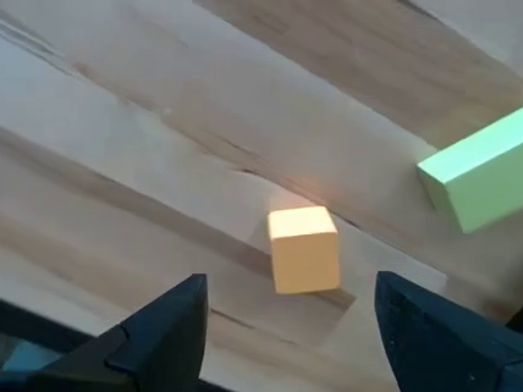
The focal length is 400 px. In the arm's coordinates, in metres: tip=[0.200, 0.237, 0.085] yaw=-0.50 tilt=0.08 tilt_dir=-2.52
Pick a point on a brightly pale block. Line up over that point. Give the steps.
Brightly pale block: pixel (303, 231)
Going straight down, the gripper lands at: (288, 179)
Offset right in the picture ≈ 0.007 m
Offset up in the picture ≈ -0.015 m
Picture right, in the arm's axes = (cos(yaw), sin(yaw)) = (cos(-0.50), sin(-0.50)) = (0.878, -0.479)
Picture up, in the arm's axes = (-sin(yaw), cos(yaw)) = (0.479, 0.878)
Move = offset right × picture right + offset up × picture up = 0.007 × (0.878, -0.479) + (-0.015) × (0.479, 0.878) = (-0.001, -0.017) m
New position = tip + move = (0.200, 0.237) + (-0.001, -0.017) = (0.199, 0.220) m
Distance to move = √((-0.001)² + (-0.017)²) = 0.017 m
Lined up before the move (within 0.02 m)? 0.017 < 0.02, so yes
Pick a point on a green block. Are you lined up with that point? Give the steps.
Green block: pixel (510, 165)
Going straight down, the gripper lands at: (288, 179)
Offset right in the picture ≈ 0.091 m
Offset up in the picture ≈ 0.015 m
Picture right, in the arm's axes = (cos(yaw), sin(yaw)) = (cos(-0.50), sin(-0.50)) = (0.878, -0.479)
Picture up, in the arm's axes = (-sin(yaw), cos(yaw)) = (0.479, 0.878)
Move = offset right × picture right + offset up × picture up = 0.091 × (0.878, -0.479) + 0.015 × (0.479, 0.878) = (0.087, -0.030) m
New position = tip + move = (0.200, 0.237) + (0.087, -0.030) = (0.287, 0.207) m
Distance to move = √(0.087² + (-0.030)²) = 0.092 m
Lined up (within 0.02 m)? 0.092 ≥ 0.02, so no
